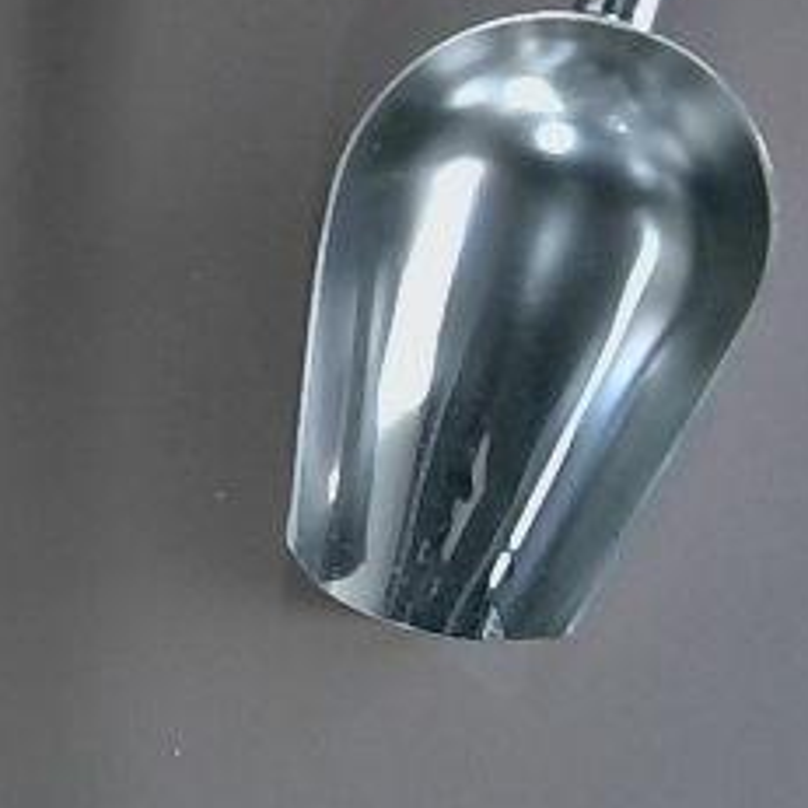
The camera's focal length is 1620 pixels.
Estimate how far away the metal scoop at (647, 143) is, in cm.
35.2
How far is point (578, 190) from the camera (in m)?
0.369
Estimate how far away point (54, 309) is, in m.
0.400
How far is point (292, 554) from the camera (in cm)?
39.7
